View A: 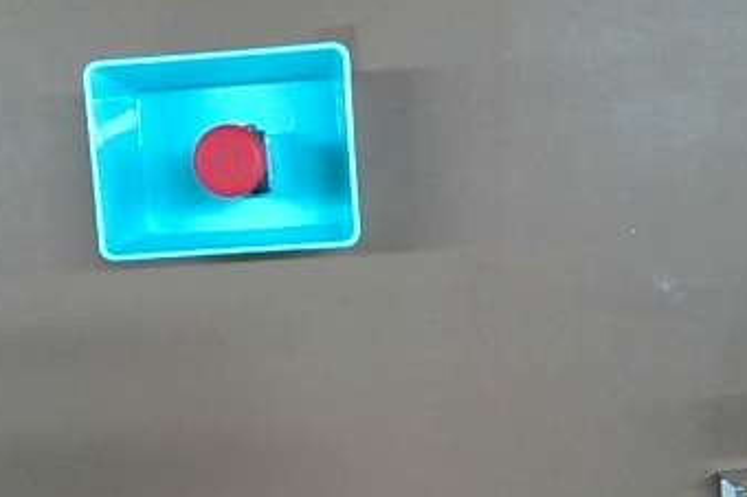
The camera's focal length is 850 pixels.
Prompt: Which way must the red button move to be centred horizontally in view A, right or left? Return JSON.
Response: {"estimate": "right"}

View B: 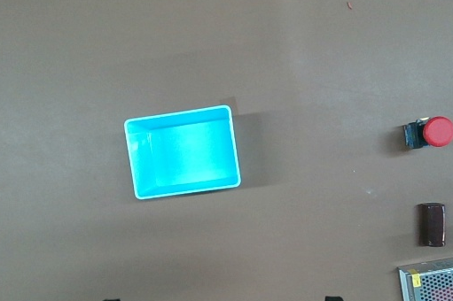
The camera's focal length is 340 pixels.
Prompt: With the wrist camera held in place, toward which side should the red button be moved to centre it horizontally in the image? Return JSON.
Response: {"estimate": "left"}

